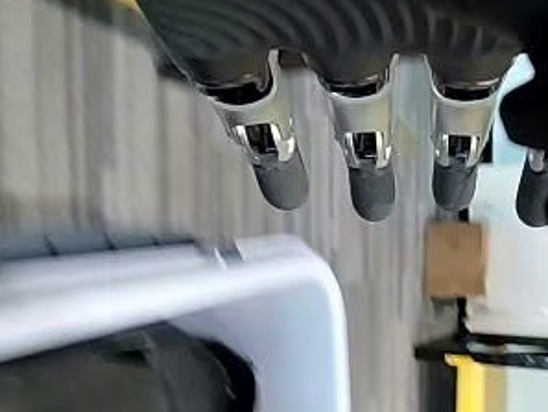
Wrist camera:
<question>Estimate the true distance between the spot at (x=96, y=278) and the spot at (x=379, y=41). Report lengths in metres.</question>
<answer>0.218 m</answer>
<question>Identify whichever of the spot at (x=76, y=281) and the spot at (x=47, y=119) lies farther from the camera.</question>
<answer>the spot at (x=47, y=119)</answer>
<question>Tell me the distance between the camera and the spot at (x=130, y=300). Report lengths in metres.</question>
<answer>0.284 m</answer>
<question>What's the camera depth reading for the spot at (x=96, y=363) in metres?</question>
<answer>0.336 m</answer>
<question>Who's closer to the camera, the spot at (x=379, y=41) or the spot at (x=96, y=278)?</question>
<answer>the spot at (x=379, y=41)</answer>
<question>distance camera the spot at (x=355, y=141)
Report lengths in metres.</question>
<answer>0.172 m</answer>
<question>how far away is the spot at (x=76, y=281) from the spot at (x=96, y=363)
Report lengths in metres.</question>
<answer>0.086 m</answer>
